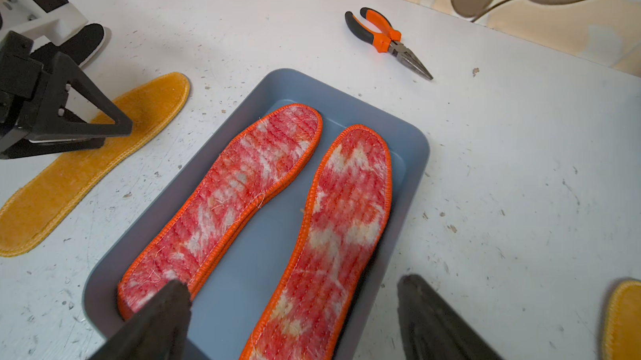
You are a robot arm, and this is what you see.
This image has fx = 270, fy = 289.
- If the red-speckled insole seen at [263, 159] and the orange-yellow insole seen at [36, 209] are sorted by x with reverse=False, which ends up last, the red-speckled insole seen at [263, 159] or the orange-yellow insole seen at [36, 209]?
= the red-speckled insole
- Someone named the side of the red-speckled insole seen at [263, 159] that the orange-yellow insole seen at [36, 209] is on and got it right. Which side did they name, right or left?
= left
